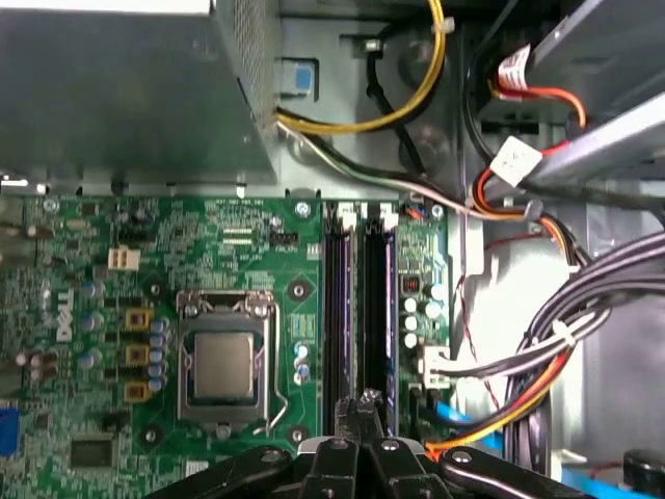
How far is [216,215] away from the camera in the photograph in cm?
22.0

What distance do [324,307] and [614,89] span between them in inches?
6.90

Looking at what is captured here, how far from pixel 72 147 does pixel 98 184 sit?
0.066 meters

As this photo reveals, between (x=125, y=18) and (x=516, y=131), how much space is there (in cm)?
21.4

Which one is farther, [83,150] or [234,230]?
[234,230]

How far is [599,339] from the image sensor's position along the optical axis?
0.242 metres

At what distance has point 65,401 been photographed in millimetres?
210

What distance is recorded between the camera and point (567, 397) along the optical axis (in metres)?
0.239

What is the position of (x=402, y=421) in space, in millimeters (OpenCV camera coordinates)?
(37, 86, 212)

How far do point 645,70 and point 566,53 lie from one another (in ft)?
0.140

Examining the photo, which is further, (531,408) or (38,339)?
(38,339)

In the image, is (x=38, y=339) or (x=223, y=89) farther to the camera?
(x=38, y=339)

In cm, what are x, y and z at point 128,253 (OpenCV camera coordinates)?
(-10.2, -0.1, 20.5)

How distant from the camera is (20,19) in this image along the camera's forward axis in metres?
0.083

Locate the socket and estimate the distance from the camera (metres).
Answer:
[223,364], 0.209 metres

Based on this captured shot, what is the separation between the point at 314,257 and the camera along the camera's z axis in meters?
0.221

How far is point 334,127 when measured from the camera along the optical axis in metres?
0.197

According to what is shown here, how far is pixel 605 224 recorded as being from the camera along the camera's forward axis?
18.3 cm
